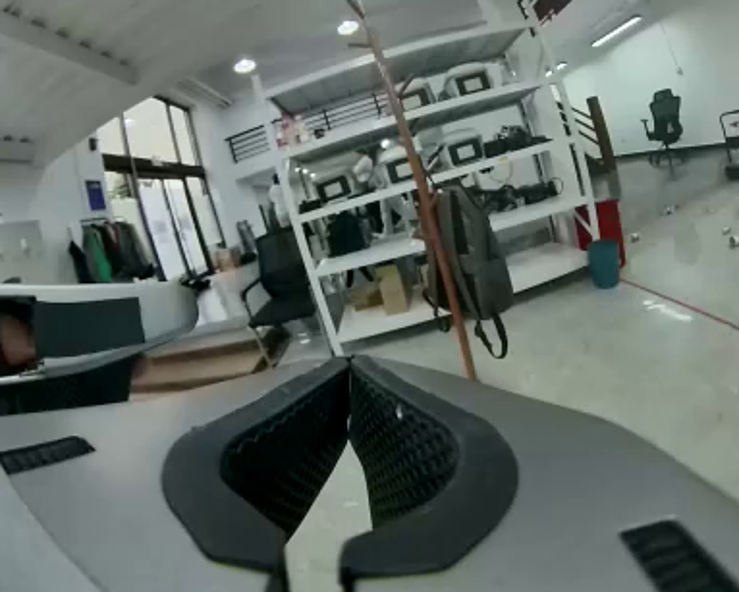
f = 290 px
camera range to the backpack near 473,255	0.84 meters.
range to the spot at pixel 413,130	1.98 meters.
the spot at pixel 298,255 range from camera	2.20 meters.
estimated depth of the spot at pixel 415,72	1.76 meters.
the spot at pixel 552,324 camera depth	1.63 meters.
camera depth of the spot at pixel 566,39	3.39 meters.
